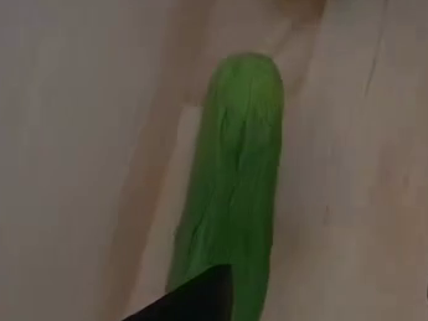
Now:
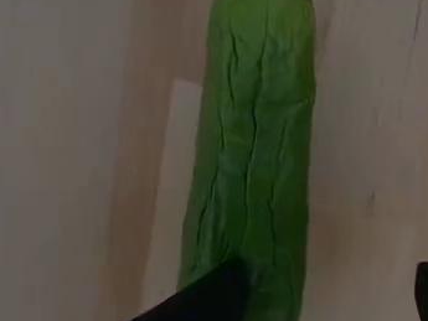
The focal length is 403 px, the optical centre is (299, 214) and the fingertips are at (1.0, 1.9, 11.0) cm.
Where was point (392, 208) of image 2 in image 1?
[343, 217]
